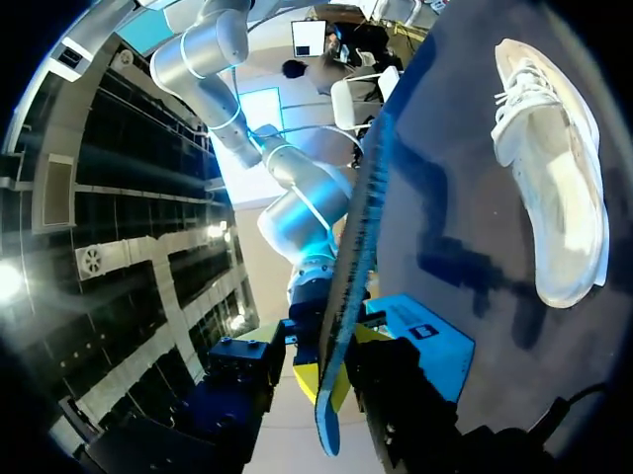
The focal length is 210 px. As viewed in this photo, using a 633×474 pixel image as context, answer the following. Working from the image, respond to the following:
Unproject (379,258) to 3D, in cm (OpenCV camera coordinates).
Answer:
(28.9, 7.2, 90.1)

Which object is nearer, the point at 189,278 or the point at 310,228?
the point at 310,228

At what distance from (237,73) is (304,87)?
954mm

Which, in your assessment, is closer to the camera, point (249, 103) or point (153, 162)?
point (249, 103)

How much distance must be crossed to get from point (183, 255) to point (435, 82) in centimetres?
493.6

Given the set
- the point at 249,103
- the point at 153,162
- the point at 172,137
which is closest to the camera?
the point at 249,103

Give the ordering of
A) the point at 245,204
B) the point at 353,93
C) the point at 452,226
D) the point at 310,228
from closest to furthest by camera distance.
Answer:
the point at 310,228 < the point at 452,226 < the point at 353,93 < the point at 245,204

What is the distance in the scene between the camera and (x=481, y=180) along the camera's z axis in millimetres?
256

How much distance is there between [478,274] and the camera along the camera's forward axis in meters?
0.290

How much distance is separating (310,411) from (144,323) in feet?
10.704

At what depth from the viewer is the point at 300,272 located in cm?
30.2

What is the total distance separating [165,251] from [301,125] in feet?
11.812

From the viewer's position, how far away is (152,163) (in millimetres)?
3107

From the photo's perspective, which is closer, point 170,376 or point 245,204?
point 245,204

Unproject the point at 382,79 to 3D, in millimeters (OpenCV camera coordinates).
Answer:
(482, -1158, 1096)

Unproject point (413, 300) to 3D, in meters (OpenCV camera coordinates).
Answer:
(0.304, 0.180, 0.572)

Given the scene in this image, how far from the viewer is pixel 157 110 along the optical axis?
292.2cm

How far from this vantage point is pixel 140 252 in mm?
2869

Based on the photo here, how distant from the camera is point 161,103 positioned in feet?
9.789

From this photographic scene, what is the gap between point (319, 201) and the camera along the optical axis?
33.7 cm

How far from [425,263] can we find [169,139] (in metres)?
5.263

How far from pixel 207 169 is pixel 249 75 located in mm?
3723

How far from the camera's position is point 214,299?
4.874 meters
